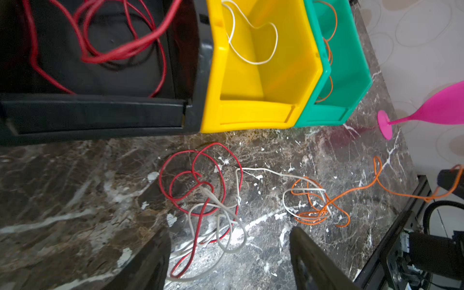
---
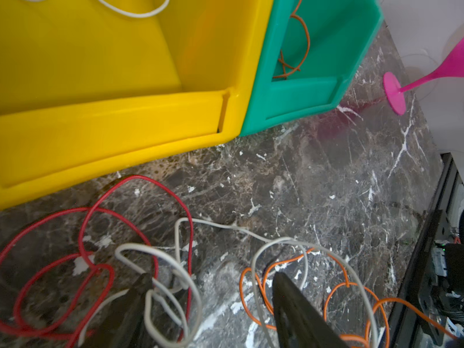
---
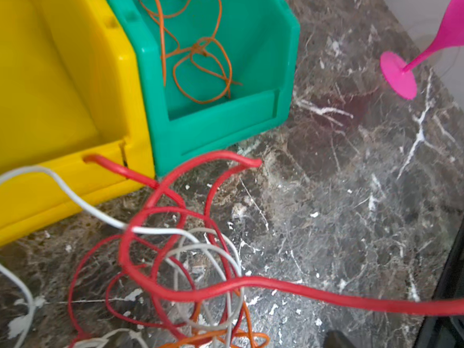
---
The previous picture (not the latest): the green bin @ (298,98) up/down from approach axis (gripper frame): up by 2.7 inches
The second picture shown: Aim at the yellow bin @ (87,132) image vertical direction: up
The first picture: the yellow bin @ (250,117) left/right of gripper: right
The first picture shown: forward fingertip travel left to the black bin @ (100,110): 1.4 inches
